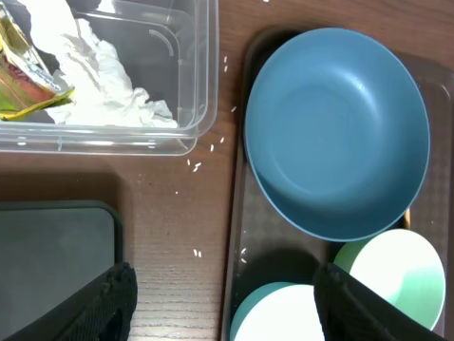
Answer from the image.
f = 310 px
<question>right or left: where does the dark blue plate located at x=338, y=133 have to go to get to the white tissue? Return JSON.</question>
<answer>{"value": "left"}</answer>
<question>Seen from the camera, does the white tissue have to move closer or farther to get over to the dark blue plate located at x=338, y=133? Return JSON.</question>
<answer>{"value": "farther"}</answer>
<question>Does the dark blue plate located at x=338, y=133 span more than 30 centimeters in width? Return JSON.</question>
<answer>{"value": false}</answer>
